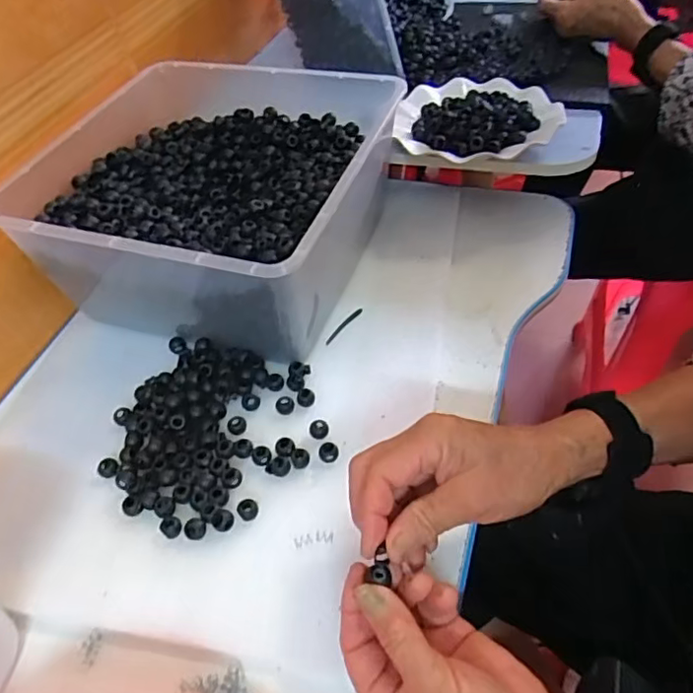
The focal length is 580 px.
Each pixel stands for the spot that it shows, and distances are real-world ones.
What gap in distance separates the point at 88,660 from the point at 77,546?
0.261 feet

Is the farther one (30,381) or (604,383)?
(604,383)

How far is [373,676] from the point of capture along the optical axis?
31.9 cm

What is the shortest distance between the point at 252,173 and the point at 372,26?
257 millimetres

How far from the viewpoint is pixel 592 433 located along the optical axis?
35.1cm

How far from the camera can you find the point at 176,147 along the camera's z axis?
2.077 feet

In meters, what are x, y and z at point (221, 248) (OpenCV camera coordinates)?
(-0.105, -0.082, 0.492)

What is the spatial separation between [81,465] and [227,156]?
1.166 ft

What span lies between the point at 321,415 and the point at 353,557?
0.122 m

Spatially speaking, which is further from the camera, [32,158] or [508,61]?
[508,61]

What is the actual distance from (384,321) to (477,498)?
10.19 inches

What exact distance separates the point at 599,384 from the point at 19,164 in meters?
0.930

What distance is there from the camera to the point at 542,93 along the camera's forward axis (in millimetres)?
653

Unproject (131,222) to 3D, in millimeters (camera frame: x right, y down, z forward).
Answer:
(-195, -113, 531)

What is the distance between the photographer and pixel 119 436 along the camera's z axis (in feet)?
1.592

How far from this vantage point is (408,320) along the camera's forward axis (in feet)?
1.827

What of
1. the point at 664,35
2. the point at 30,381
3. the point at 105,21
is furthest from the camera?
the point at 664,35

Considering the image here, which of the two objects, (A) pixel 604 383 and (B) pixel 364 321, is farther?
(A) pixel 604 383

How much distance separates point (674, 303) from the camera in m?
0.828

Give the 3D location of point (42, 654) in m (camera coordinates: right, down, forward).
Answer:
(-0.205, 0.208, 0.395)

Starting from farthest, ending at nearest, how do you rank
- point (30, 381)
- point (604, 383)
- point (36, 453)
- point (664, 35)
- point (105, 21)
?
1. point (604, 383)
2. point (664, 35)
3. point (105, 21)
4. point (30, 381)
5. point (36, 453)

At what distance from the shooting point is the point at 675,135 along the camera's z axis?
2.295ft

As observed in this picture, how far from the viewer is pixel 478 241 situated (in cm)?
62.4
